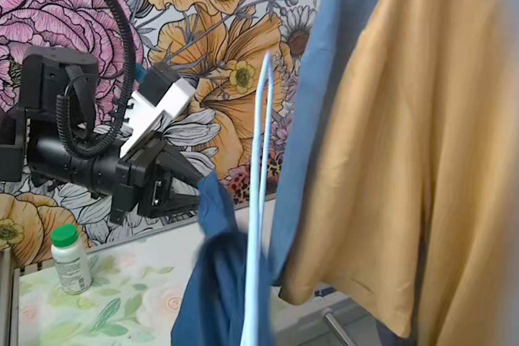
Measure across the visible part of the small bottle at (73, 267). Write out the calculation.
Actual span ≈ 11.3 cm
Endpoints: (61, 226), (81, 292)
Apparent span = sqrt((81 - 61)^2 + (292 - 226)^2) = 69 px
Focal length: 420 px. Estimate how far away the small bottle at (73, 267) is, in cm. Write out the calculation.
Depth = focal length * actual span / apparent span = 420 * 11.3 / 69 = 68.8 cm
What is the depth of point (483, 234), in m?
0.274
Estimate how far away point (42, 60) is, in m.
0.395
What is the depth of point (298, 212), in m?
0.293
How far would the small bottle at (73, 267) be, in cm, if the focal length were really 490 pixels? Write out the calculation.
Depth = focal length * actual span / apparent span = 490 * 11.3 / 69 = 80.2 cm
